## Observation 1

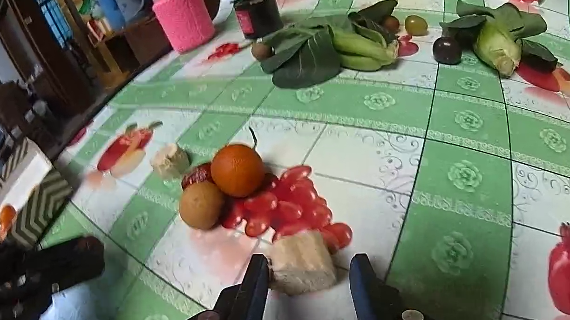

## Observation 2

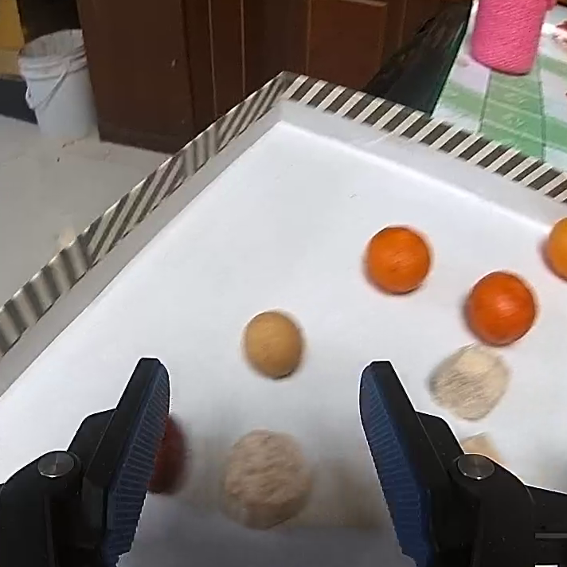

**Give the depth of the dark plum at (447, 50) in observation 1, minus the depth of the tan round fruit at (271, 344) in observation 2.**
3.1cm.

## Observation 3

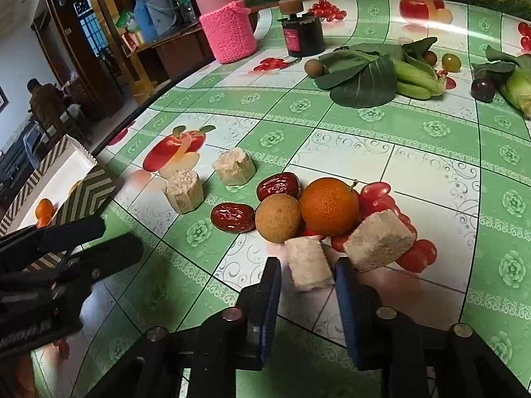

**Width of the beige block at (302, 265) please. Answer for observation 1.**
2.5cm.

